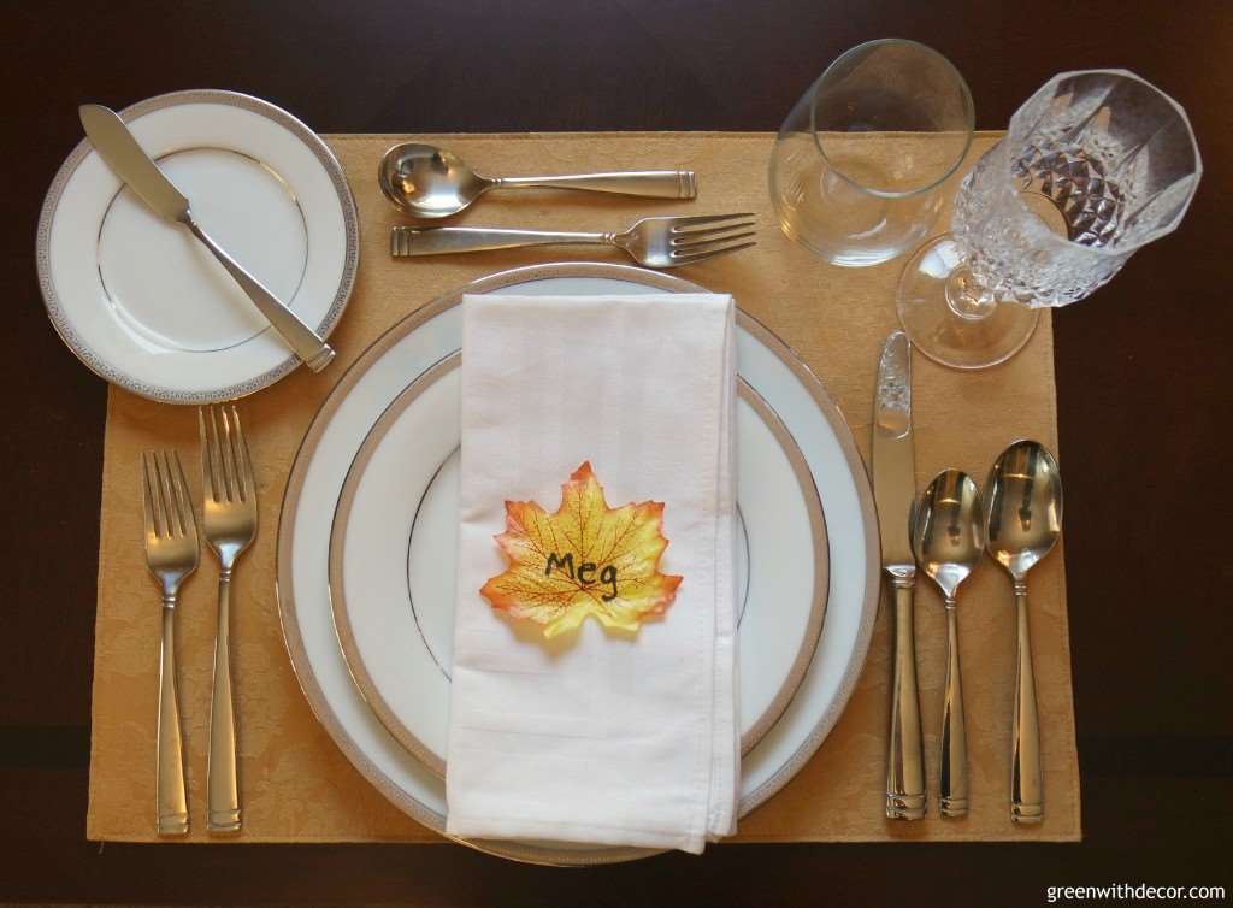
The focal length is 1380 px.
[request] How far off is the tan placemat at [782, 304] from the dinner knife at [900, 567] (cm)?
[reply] Around 14.2 cm, point to point.
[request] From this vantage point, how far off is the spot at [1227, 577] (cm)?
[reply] 67.8 cm from the camera.
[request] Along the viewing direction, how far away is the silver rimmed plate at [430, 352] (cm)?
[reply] I'd estimate 64.6 cm.
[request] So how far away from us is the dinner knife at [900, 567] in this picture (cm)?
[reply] About 64.6 cm from the camera.
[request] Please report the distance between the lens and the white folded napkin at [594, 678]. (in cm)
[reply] Roughly 60.3 cm from the viewpoint.
